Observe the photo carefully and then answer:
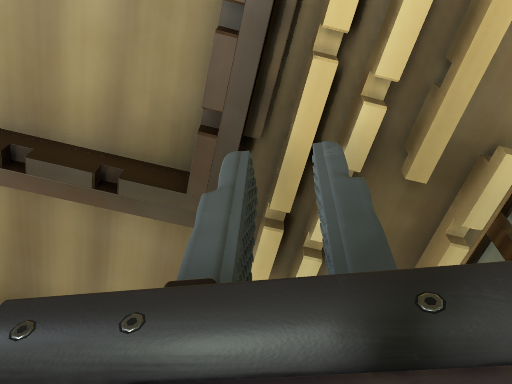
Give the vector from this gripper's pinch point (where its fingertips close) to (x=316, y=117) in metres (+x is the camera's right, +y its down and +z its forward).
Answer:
(0.019, -0.028, 0.044)

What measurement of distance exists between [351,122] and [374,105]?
16 mm

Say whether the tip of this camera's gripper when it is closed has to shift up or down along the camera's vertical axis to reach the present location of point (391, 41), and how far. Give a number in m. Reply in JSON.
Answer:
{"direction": "up", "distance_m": 0.058}

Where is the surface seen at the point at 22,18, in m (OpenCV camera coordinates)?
(-0.116, -0.086, 0.209)

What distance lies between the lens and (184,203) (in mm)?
233

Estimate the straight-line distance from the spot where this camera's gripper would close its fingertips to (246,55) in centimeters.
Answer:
6.1

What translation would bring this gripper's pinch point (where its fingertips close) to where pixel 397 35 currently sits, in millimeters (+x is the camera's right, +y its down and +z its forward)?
(52, -60, 22)

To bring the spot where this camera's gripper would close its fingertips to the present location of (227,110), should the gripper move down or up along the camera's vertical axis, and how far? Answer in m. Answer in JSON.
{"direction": "up", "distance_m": 0.031}

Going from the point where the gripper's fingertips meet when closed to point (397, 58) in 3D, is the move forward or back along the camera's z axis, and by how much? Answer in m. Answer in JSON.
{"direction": "forward", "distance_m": 0.028}

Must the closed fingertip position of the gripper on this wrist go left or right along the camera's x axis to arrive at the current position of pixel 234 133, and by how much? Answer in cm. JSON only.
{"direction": "left", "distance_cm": 2.2}

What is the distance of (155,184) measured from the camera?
0.231m

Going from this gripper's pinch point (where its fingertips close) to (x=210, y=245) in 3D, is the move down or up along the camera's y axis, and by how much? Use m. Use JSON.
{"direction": "down", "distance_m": 0.023}

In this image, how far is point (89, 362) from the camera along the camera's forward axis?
0.222ft

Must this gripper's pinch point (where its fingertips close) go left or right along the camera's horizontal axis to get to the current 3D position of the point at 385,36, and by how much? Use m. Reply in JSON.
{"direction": "right", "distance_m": 0.048}

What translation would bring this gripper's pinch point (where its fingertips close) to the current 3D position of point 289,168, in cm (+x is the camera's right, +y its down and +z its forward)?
(0.7, -0.4, 6.0)

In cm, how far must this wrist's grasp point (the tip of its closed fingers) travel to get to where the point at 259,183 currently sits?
8.9

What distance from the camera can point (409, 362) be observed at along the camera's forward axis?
0.060 meters

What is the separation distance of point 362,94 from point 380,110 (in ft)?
0.044

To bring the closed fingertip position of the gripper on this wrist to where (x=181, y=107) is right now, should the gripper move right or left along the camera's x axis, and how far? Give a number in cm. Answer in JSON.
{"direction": "left", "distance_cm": 5.1}

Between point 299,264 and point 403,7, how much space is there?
152 millimetres
